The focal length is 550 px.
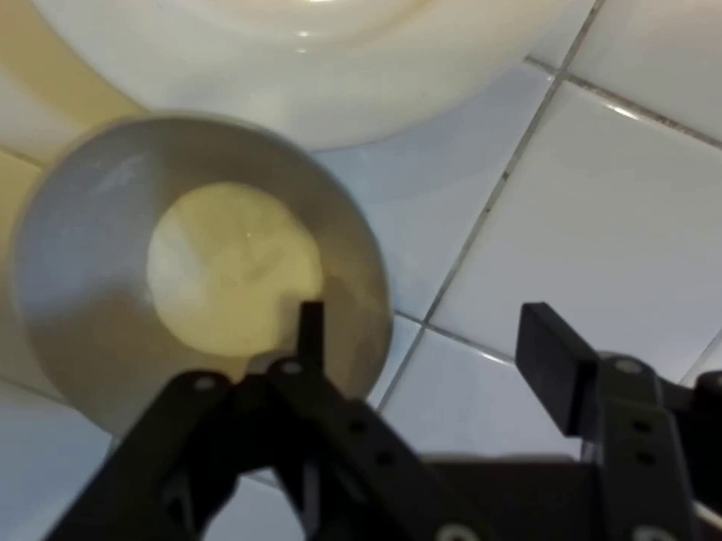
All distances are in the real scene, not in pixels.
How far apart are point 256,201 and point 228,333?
6.2 cm

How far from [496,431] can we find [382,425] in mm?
181

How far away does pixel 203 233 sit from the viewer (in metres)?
0.222

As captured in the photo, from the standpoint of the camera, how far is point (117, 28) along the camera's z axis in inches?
7.35

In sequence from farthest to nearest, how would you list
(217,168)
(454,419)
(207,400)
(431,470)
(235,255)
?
(454,419), (235,255), (217,168), (207,400), (431,470)

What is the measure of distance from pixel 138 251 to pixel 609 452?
185mm

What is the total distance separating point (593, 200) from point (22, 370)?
26.8 cm

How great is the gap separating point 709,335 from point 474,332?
96 millimetres

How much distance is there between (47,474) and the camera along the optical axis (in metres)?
0.280

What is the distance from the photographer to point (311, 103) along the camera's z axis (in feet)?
0.640

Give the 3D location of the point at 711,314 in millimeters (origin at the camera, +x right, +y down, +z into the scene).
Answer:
(143, 18, 237)

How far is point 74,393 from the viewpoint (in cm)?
19.6

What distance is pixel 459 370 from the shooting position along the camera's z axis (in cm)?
25.0

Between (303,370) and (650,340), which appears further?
(650,340)

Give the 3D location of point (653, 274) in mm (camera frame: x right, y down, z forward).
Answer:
(117, 2, 231)

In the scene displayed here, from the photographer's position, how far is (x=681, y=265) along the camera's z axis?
229mm

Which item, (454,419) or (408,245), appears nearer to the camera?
(408,245)

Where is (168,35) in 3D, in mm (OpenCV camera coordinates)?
(-68, -83, 190)

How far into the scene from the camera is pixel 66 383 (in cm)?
19.5

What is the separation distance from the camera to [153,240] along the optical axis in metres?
0.221

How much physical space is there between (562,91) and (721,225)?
8.3 centimetres

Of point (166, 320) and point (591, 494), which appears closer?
point (591, 494)

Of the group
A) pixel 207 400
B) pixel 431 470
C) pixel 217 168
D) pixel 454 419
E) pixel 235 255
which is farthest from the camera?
pixel 454 419
